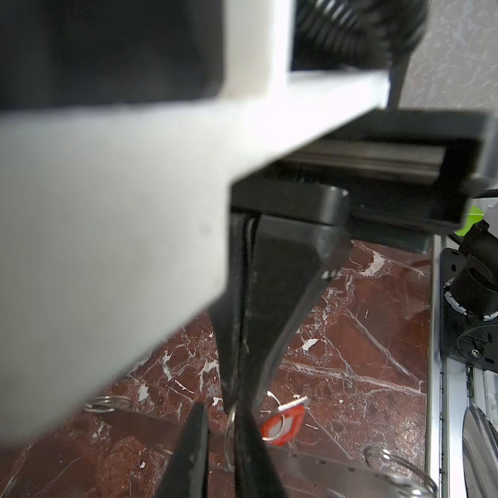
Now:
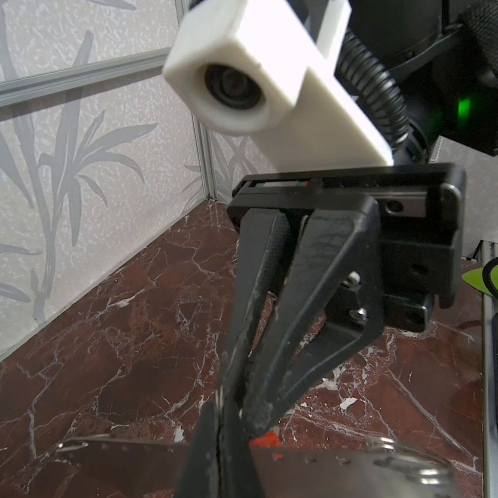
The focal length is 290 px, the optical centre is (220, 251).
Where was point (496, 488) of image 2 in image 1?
[436, 405]
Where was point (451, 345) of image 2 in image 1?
[403, 281]
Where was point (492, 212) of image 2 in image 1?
hidden
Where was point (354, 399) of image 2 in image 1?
[315, 340]
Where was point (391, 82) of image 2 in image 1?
moved
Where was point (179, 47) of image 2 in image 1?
moved
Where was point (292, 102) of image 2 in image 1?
moved
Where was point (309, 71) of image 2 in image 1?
moved
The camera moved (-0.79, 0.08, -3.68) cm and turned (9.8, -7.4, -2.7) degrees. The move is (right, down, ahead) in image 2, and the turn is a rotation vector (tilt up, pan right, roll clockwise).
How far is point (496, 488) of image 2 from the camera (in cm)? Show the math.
Match in image 1: (436, 405)
Lens distortion: small, but non-square pixels can throw off triangulation
Estimated depth ≈ 32.5 cm
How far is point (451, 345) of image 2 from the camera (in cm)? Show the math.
Match in image 1: (403, 281)
Lens distortion: small, but non-square pixels can throw off triangulation
Estimated depth ≈ 46.1 cm
